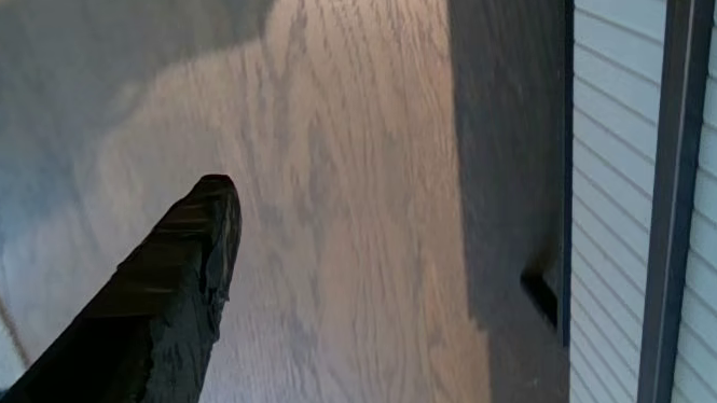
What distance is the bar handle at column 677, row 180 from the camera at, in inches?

12.1

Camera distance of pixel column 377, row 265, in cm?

61.4

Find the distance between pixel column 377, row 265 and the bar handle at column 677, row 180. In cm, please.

33.9

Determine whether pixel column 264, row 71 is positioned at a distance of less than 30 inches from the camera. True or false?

true

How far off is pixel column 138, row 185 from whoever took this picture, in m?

0.554

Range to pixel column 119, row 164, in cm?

54.5

